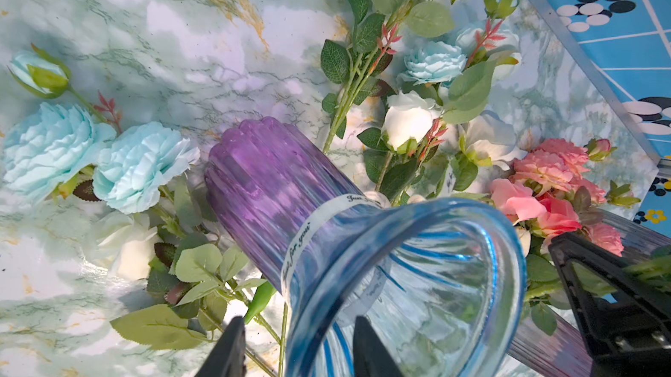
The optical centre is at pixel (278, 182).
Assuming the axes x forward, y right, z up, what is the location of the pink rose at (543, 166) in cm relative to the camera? (41.5, 36.1, 0.4)
